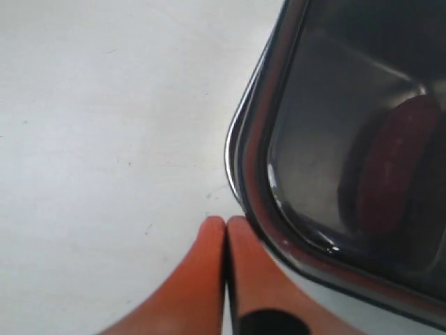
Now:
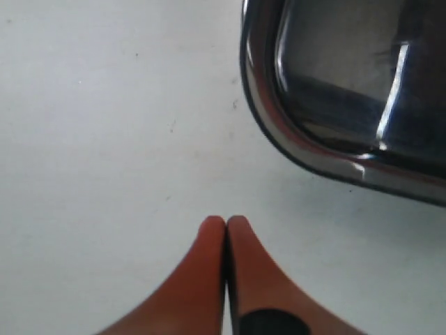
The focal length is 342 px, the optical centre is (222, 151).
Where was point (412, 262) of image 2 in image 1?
out of view
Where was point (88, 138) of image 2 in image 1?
[64, 232]
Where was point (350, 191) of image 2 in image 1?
hidden
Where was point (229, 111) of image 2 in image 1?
[201, 221]
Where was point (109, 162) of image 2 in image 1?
[78, 258]
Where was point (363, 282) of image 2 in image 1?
out of view
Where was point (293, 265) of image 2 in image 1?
out of view
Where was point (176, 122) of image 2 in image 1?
[152, 226]
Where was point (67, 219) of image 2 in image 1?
[17, 316]
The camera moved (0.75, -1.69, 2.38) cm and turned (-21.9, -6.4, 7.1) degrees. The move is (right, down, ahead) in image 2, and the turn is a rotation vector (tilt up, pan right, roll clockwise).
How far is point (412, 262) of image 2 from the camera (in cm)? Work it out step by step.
Same point in image 1: out of view, so can't triangulate
Depth by eye ≈ 21.9 cm
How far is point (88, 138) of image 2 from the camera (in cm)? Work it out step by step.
Same point in image 1: (64, 232)
Lens distortion: small
Corrected for the turn = (64, 232) rotated by (21.9, 6.4, -7.1) degrees = (114, 114)
Parallax in x = 114 - 88 = 26 px
Pixels from centre = 114 - 222 = -108 px
Depth = (focal length × move right - pixels from centre × move ahead) / parallax = (342 × 0.75 - (-108) × 2.38) / 26 = (256.5 - (-257.04)) / 26 = 513.54 / 26 = 19.8 cm
